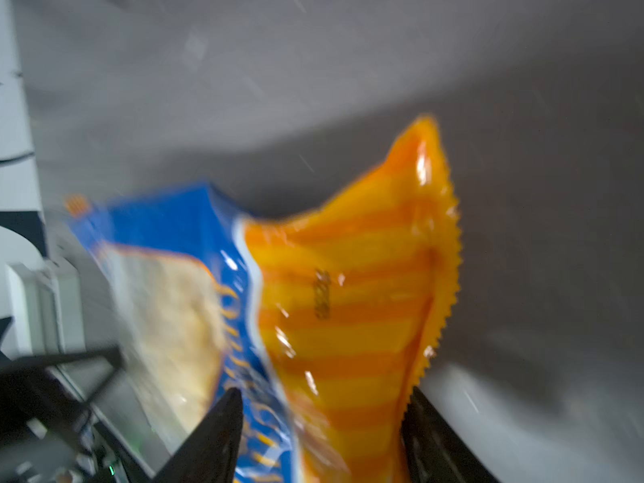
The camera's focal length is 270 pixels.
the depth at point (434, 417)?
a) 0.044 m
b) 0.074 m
b) 0.074 m

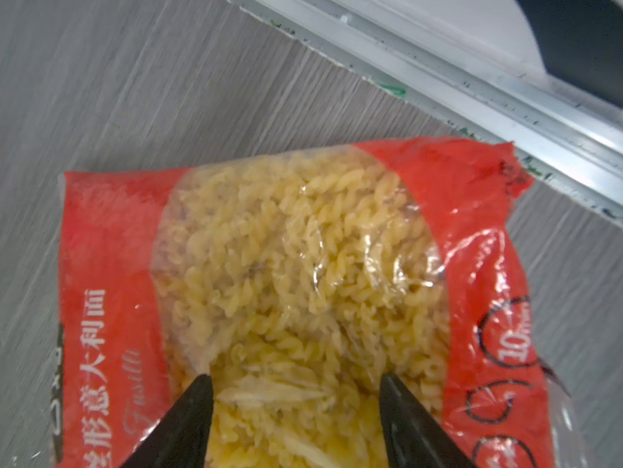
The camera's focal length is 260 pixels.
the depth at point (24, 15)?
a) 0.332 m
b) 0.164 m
b) 0.164 m

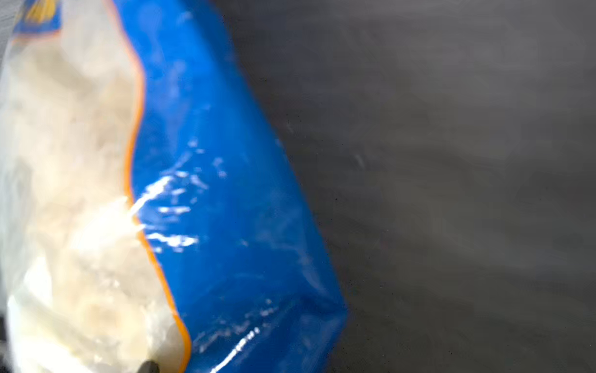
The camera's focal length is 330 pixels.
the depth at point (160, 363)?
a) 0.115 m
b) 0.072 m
b) 0.072 m

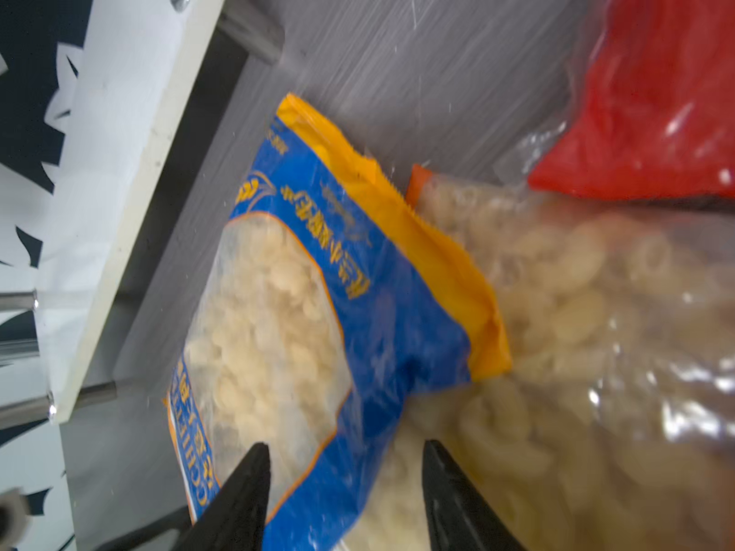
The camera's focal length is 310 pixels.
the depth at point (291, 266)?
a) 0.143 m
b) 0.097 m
a) 0.143 m

